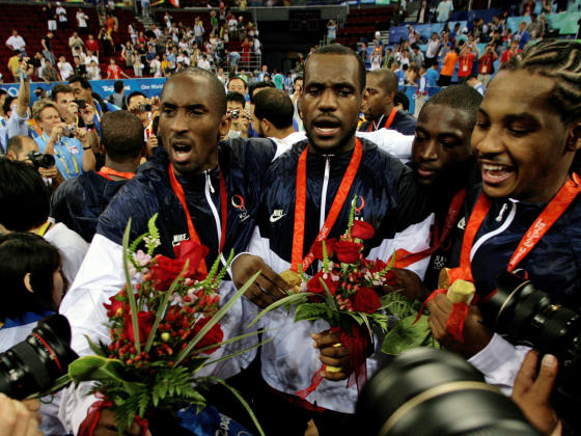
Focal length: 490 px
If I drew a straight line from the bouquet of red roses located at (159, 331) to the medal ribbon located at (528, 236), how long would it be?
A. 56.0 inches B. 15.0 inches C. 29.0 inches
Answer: C.
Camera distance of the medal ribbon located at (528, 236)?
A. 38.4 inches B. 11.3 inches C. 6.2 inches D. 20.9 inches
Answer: A.
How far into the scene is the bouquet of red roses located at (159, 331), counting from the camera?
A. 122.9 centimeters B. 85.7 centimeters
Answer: B.
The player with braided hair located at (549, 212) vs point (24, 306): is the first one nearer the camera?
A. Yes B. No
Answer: A.
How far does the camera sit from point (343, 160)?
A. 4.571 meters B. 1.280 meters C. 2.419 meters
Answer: B.
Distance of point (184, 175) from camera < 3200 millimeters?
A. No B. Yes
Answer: B.
